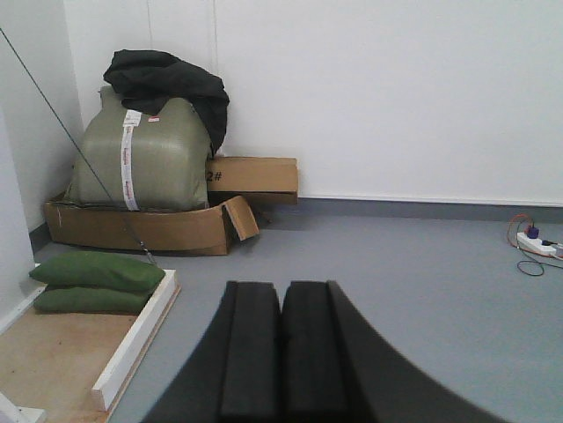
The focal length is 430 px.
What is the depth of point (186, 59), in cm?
229.7
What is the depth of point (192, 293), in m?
1.759
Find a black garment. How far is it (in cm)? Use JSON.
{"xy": [149, 77], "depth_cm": 202.9}
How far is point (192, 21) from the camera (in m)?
2.229
